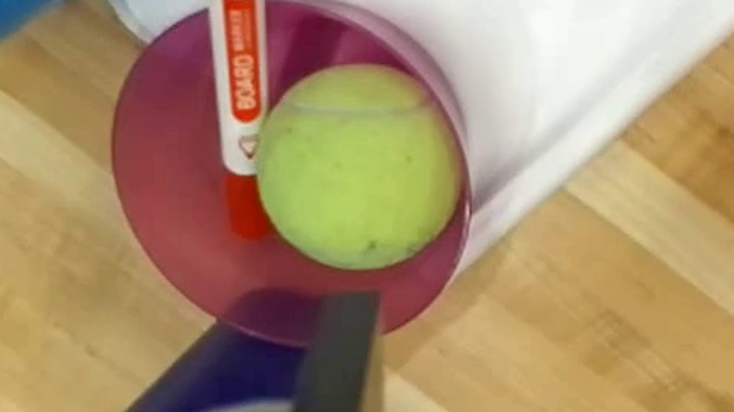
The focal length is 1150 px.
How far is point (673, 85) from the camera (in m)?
0.37
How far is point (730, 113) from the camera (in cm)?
37.4
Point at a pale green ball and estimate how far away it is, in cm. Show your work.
Location: (356, 159)
Endpoints: (325, 69), (386, 265)
Size in the image = √((386 - 325)² + (265 - 69)²) = 205 px
Real size ≈ 6.2 cm
Depth = focal length × real size / size in the image = 1150 × 6.2 / 205 = 34.8 cm
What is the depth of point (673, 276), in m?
0.40
